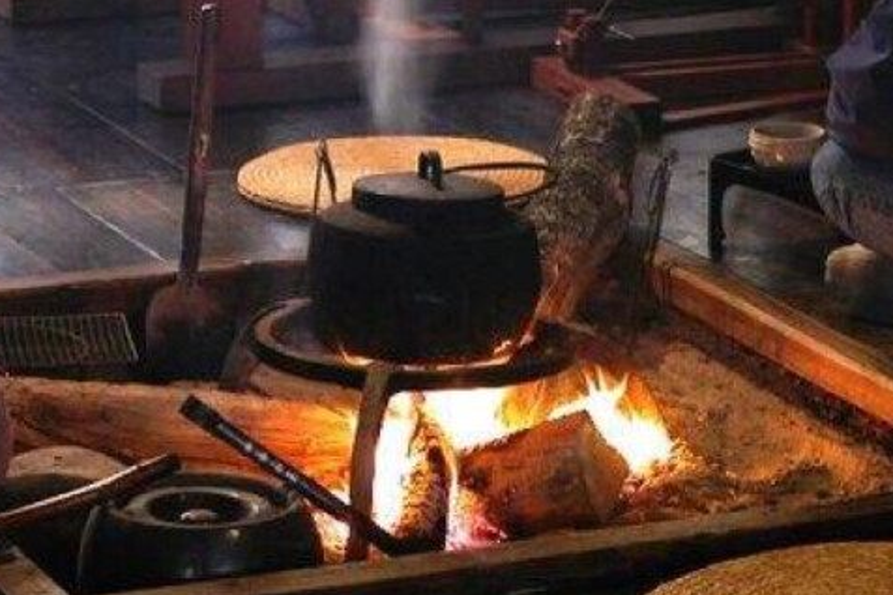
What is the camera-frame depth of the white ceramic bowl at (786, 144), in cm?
553.9
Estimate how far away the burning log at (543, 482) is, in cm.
419.5
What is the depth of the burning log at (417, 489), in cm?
414.5
